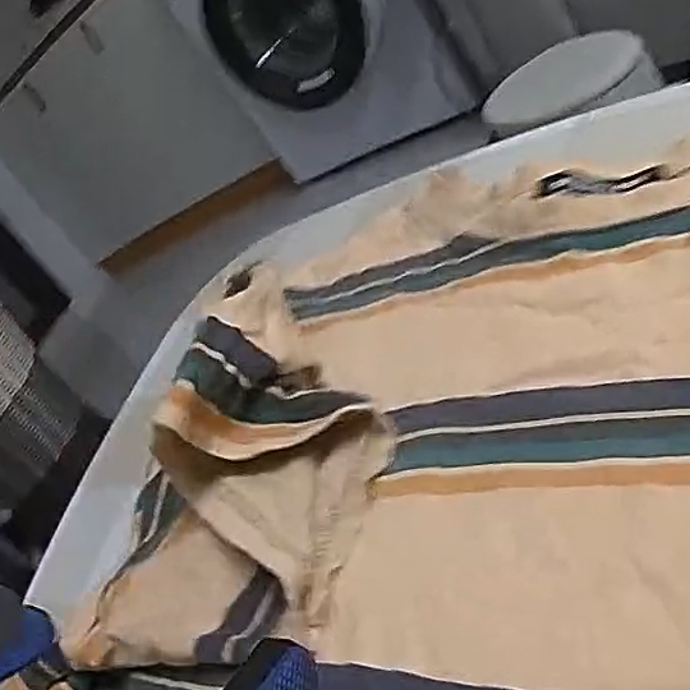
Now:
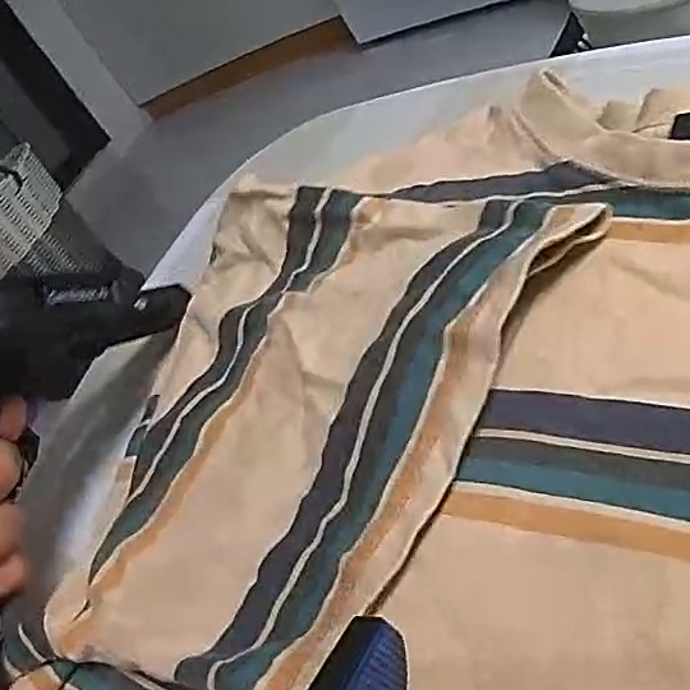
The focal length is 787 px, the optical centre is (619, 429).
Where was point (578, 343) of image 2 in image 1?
[474, 360]
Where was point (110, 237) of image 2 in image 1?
[82, 388]
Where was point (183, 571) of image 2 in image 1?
[186, 584]
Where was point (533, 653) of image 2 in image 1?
[452, 573]
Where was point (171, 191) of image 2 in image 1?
[134, 343]
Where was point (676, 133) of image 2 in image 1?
[538, 194]
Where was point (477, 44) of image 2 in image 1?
[408, 170]
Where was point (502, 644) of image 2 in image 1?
[430, 572]
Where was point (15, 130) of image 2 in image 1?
out of view
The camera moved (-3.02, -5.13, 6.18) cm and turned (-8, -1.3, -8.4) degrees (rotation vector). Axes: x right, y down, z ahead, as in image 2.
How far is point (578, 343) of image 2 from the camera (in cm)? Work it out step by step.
Match in image 1: (474, 360)
Lens distortion: small
Corrected for the turn = (474, 360) rotated by (8, 1.3, 8.4) degrees = (509, 228)
Shift in y = 228 - 343 = -115 px
Pixels from centre = 228 - 429 = -201 px
Depth = (focal length * move down - pixels from centre * move ahead) / shift = (787 * (-5.13) - (-201) * 6.18) / (-115) = (-4037.31 - (-1242.18)) / (-115) = -2795.13 / (-115) = 24.3 cm
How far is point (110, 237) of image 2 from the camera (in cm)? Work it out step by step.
Match in image 1: (82, 388)
Lens distortion: too large to triangulate
Depth ~ 186.3 cm
